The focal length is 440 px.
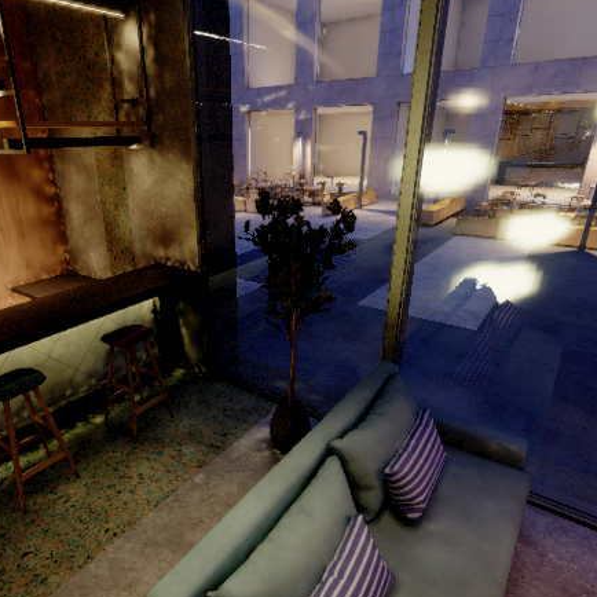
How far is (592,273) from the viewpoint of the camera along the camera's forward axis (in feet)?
33.8

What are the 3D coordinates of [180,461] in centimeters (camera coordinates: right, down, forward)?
(-98, 135, 348)

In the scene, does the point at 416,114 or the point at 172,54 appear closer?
the point at 416,114

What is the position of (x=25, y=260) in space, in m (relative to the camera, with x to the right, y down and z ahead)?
(-3.39, -0.47, 5.10)

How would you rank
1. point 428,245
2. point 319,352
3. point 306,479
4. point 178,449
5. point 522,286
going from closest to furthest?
point 306,479
point 178,449
point 319,352
point 522,286
point 428,245

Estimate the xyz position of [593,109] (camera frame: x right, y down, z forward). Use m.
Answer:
(12.71, -8.20, 21.45)

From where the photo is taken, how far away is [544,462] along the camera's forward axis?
12.3 ft

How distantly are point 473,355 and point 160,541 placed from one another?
498cm

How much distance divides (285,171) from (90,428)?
25460mm

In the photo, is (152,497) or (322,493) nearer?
(322,493)

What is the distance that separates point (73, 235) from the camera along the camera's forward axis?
5.40 m

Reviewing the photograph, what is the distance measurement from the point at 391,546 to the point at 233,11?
25307 millimetres

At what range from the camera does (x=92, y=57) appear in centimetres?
432

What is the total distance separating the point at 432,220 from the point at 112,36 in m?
12.4

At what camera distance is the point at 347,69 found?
1108 inches

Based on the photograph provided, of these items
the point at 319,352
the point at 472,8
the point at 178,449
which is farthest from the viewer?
the point at 472,8

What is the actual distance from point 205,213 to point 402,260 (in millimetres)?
1971

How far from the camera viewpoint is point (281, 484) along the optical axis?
216 cm

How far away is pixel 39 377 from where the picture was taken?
2821mm

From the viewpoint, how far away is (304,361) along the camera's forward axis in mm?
6049

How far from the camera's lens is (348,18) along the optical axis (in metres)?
27.0

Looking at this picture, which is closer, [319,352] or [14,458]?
[14,458]

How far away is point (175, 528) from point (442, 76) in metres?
19.6
